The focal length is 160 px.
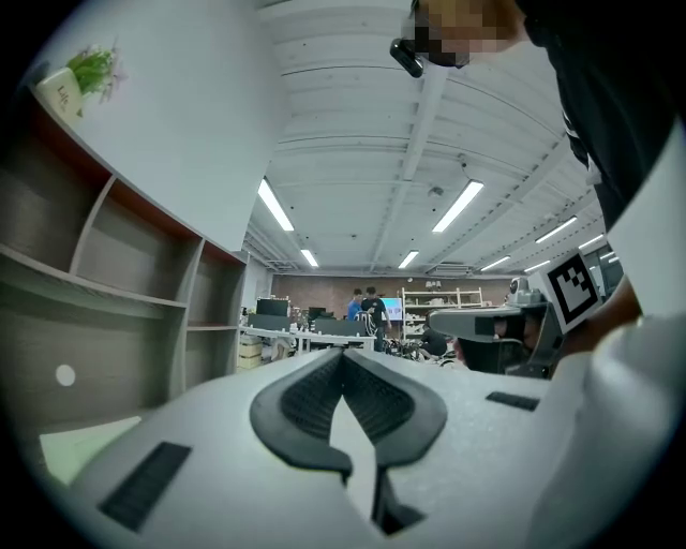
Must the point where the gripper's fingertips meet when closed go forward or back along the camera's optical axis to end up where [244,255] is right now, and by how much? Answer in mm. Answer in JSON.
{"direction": "forward", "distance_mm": 549}

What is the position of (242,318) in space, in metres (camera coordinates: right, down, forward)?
(-2.006, 0.953, 2.922)

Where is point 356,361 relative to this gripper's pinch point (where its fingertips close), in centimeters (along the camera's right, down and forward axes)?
(0.1, -0.2, -2.5)

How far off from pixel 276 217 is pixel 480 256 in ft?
19.294

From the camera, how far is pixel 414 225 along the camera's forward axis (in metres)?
3.177

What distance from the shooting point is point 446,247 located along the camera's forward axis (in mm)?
4005

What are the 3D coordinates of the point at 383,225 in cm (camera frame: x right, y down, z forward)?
(88.2, -98.7, 328.6)

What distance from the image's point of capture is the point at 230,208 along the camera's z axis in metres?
0.683

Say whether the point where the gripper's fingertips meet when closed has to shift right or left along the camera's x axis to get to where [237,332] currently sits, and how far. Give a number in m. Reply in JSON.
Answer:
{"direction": "left", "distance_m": 0.434}

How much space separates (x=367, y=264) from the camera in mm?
5174

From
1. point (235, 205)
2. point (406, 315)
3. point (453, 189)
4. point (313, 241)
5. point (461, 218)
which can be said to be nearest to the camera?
point (235, 205)

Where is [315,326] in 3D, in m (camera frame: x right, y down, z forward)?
(-0.425, 0.895, 2.563)

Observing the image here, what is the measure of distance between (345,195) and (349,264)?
291.3 centimetres

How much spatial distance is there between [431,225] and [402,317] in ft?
9.287

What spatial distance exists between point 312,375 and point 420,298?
17.759 ft

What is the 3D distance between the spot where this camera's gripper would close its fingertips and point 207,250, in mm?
652

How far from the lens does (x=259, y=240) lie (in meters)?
3.686

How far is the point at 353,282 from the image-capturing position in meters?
5.209

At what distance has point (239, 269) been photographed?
0.643 meters

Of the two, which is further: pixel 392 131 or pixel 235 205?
pixel 392 131

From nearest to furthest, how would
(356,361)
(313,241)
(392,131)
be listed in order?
1. (356,361)
2. (392,131)
3. (313,241)

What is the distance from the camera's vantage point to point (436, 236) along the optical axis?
3525 millimetres

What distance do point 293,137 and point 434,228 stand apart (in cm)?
259.8

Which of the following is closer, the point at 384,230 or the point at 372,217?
the point at 372,217

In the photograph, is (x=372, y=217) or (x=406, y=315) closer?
(x=372, y=217)

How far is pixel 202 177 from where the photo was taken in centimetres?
46.9

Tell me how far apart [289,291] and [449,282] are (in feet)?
17.582
